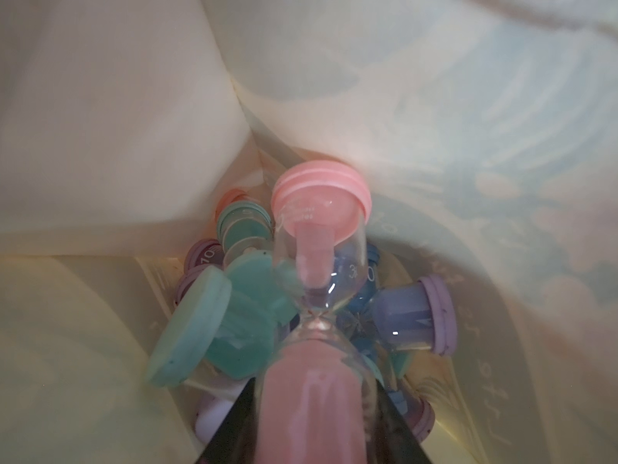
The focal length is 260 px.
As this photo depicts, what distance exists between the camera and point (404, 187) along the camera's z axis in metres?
0.092

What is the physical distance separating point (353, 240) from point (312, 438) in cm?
5.5

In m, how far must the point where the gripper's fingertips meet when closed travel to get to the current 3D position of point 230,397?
0.045

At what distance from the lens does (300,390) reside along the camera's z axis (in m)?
0.074

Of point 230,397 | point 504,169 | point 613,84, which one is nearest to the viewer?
point 613,84

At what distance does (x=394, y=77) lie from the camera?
6.6 centimetres

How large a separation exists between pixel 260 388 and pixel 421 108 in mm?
88

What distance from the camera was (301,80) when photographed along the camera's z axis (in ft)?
0.261

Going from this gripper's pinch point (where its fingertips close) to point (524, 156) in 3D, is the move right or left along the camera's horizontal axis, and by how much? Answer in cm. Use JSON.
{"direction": "right", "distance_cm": 4.8}

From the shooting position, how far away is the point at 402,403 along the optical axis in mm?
136

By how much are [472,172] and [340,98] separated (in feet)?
0.142

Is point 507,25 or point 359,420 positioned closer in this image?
point 507,25

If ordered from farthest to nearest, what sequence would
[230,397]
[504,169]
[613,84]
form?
[230,397] → [504,169] → [613,84]

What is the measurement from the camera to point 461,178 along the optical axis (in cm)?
7.6

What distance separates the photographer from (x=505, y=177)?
6.7cm

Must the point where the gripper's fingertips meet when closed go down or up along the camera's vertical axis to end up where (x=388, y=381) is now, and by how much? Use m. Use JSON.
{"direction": "down", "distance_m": 0.021}

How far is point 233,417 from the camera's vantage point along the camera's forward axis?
0.074m

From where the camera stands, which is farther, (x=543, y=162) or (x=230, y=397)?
(x=230, y=397)

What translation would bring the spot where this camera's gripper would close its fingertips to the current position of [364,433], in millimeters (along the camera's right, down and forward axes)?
(12, -1, -24)

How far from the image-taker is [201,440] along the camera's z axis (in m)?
0.125

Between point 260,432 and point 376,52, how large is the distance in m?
0.097

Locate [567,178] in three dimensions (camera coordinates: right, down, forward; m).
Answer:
(0.059, -0.012, 0.058)

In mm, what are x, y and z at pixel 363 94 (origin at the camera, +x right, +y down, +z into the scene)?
(16, -37, 75)

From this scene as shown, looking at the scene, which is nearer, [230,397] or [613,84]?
[613,84]

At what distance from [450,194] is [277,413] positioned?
3.19 inches

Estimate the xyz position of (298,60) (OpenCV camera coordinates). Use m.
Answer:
(-0.003, -0.046, 0.075)
